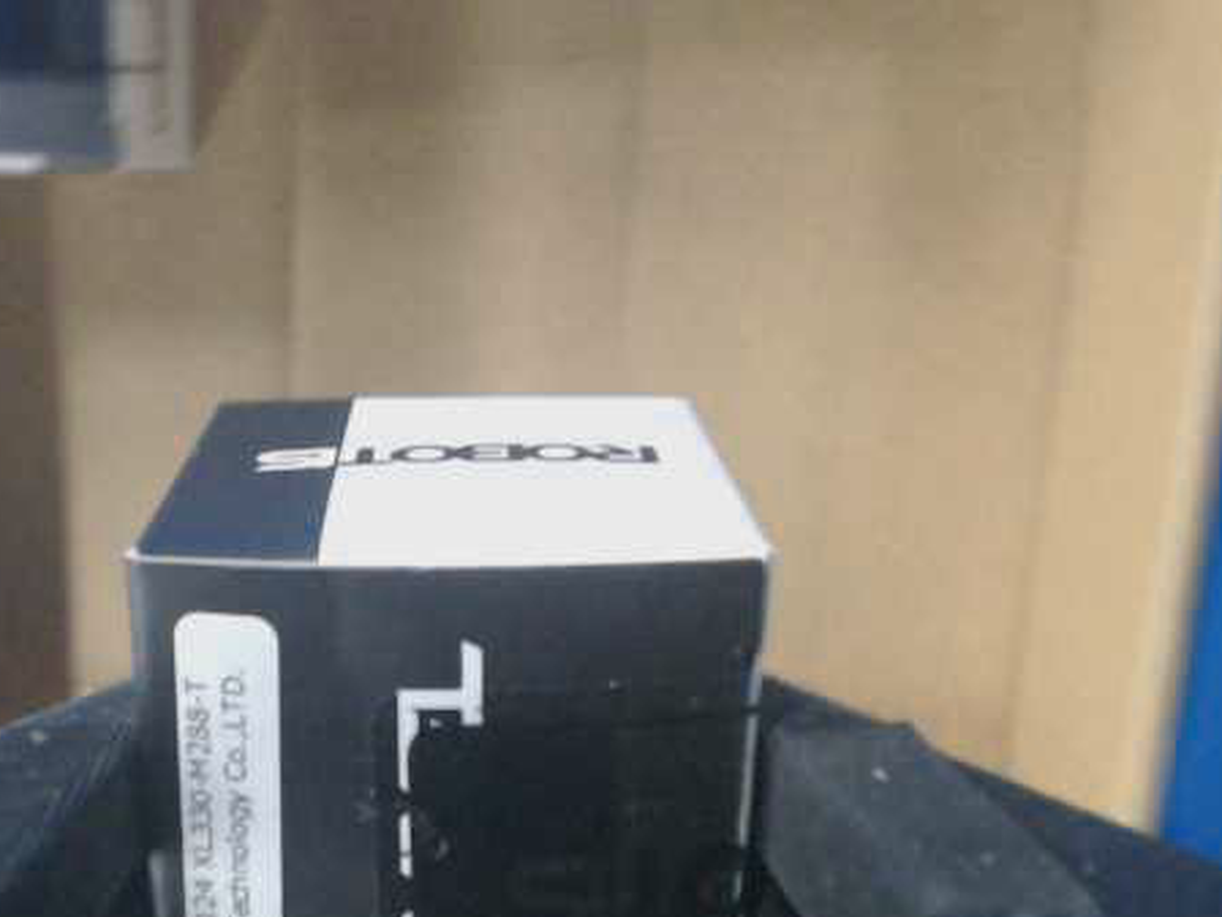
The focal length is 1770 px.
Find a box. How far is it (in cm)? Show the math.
Position in the image: (450, 638)
Opposite edges: (148, 808), (747, 808)
Size in pixels = 747 - 148 = 599 px
True size ≈ 4.5 cm
Distance = focal length * true size / size in pixels = 1770 * 4.5 / 599 = 13.3 cm
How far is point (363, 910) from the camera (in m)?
0.137
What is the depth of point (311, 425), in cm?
16.5
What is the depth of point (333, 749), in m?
0.132
